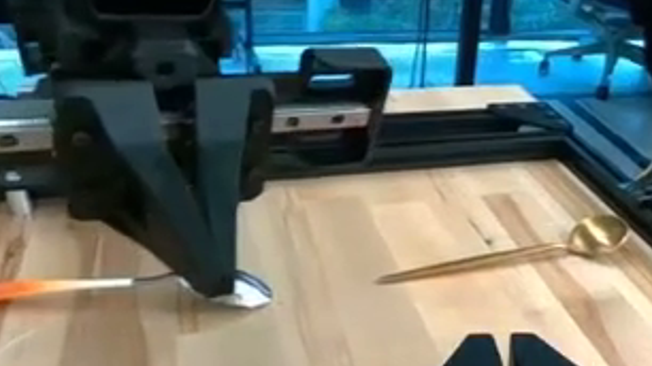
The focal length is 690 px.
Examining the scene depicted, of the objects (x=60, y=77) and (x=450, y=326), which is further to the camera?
(x=450, y=326)

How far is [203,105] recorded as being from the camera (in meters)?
0.25

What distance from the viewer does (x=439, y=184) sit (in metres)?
0.54

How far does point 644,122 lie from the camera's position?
2.94m

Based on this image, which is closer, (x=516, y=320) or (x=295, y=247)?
(x=516, y=320)

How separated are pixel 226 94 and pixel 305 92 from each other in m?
0.04

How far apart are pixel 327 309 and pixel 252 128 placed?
165 mm

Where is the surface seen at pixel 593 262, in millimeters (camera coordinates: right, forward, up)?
(180, 441, -53)

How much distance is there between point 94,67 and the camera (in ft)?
0.85

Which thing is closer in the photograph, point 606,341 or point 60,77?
point 60,77

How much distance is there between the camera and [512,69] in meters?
3.42

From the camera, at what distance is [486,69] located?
3.42 metres

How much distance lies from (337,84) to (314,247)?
0.627 feet

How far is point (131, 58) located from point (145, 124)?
35mm

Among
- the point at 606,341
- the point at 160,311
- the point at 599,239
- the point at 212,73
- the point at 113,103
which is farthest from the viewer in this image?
the point at 599,239

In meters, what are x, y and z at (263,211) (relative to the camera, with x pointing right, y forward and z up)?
(-0.042, 0.506, -0.021)

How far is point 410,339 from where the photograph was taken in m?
0.38

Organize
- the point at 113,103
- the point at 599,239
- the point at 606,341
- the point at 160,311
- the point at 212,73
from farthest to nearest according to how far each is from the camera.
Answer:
1. the point at 599,239
2. the point at 160,311
3. the point at 606,341
4. the point at 212,73
5. the point at 113,103

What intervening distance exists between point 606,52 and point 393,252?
10.872 feet

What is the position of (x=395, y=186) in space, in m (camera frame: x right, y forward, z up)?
(0.056, 0.543, -0.003)

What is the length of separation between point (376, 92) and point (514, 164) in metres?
0.32

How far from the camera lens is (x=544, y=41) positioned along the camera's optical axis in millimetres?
3525

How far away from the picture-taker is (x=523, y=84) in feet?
10.87
